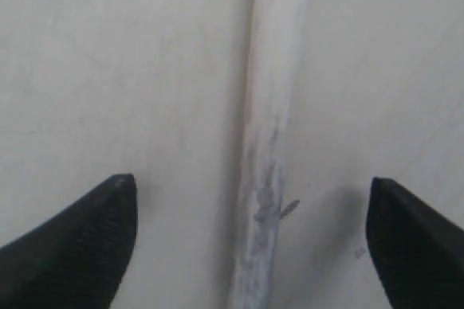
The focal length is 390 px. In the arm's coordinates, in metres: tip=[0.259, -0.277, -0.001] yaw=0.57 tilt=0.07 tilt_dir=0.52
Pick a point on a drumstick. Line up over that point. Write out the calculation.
Drumstick: pixel (271, 127)
Where the gripper would land: (259, 204)
Gap right in the image ≈ 0.004 m
Gap up in the image ≈ 0.025 m
Image right, in the arm's axes = (cos(yaw), sin(yaw)) = (cos(0.57), sin(0.57)) = (0.842, 0.540)
Image up, in the arm's axes = (-sin(yaw), cos(yaw)) = (-0.540, 0.842)
Move = gap right × image right + gap up × image up = 0.004 × (0.842, 0.540) + 0.025 × (-0.540, 0.842) = (-0.010, 0.023) m
New position = tip + move = (0.259, -0.277) + (-0.010, 0.023) = (0.249, -0.254) m
Length of the move = √((-0.010)² + 0.023²) = 0.025 m
Lined up already (within 0.02 m)? 0.025 ≥ 0.02, so no
